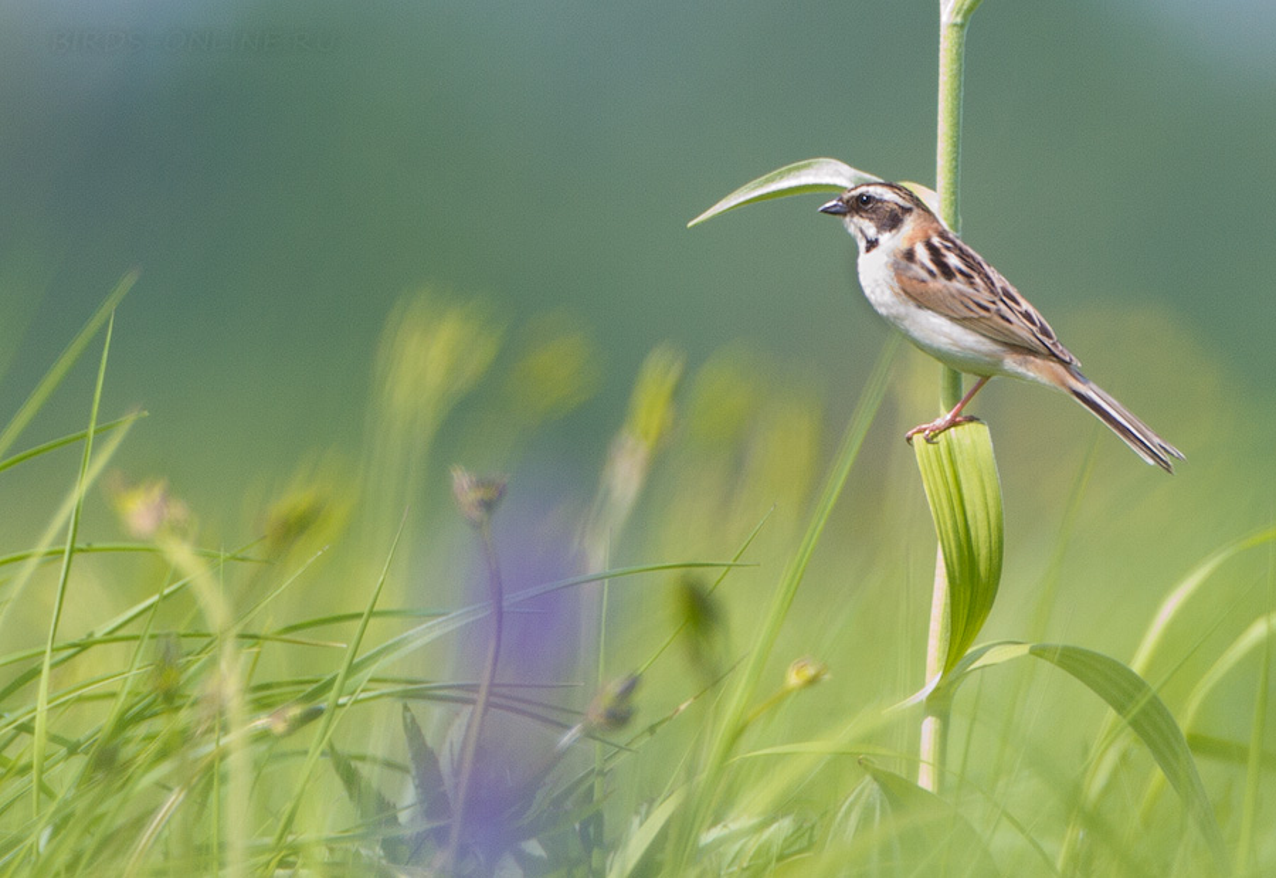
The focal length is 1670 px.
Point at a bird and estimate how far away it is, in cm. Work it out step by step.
Location: (967, 311)
Endpoints: (834, 200), (1171, 470)
Size in the image = sqrt((1171 - 834)^2 + (470 - 200)^2) = 432 px
Real size: about 15.5 cm
Depth = focal length * real size / size in the image = 1670 * 15.5 / 432 = 59.9 cm
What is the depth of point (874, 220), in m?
0.686
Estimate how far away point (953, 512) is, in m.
0.445
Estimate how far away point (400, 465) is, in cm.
49.5
